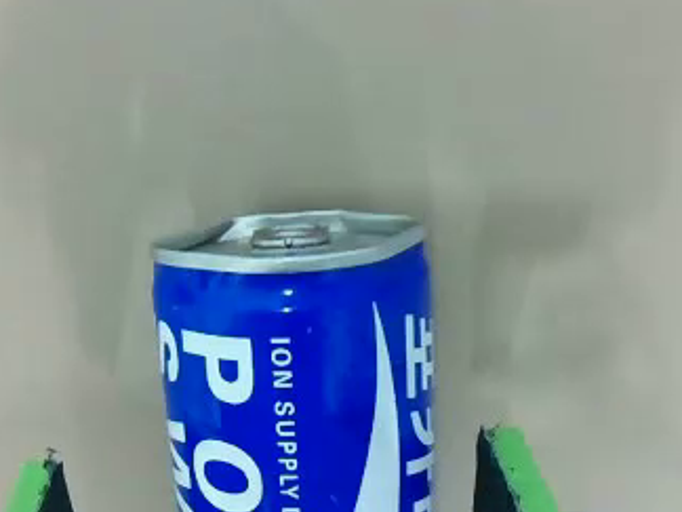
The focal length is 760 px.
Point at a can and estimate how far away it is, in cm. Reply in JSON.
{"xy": [295, 329], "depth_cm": 11.6}
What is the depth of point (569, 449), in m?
0.175
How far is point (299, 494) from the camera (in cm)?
12.0
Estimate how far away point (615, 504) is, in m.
0.177
